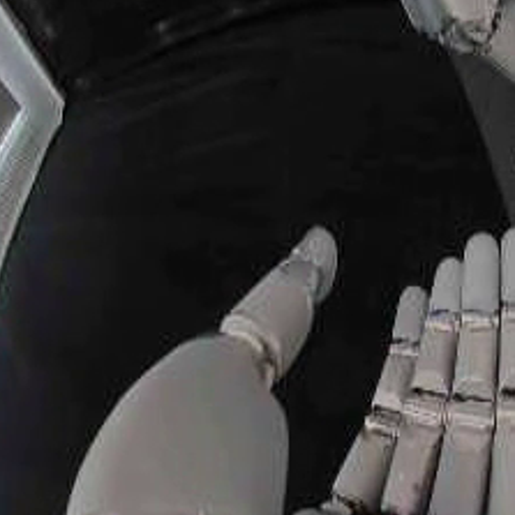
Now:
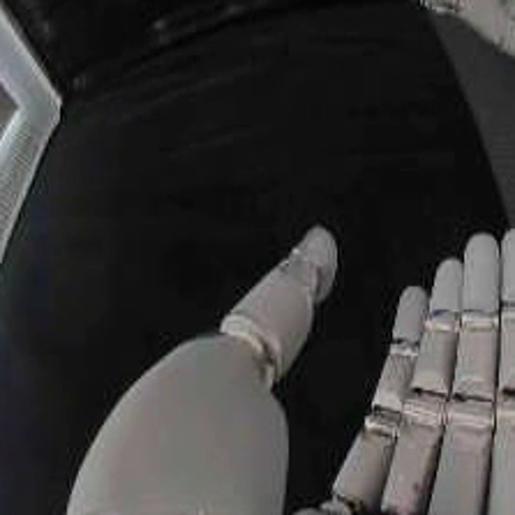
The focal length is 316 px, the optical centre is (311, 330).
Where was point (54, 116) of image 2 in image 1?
[56, 117]
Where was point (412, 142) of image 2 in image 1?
[413, 143]
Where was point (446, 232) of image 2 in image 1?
[446, 230]
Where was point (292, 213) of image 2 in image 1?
[292, 214]
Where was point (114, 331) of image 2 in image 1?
[115, 332]
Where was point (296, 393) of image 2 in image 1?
[296, 393]
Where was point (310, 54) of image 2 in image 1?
[312, 55]
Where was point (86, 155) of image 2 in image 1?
[88, 156]
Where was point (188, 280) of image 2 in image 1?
[189, 282]
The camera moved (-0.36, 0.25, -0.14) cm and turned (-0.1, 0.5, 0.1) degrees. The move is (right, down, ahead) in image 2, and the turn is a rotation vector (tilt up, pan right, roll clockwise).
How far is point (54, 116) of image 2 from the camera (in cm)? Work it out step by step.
Match in image 1: (56, 117)
Lens distortion: too large to triangulate
Estimated depth ≈ 101.2 cm
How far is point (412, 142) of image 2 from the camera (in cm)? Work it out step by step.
Match in image 1: (413, 143)
Lens distortion: too large to triangulate
Estimated depth ≈ 75.4 cm
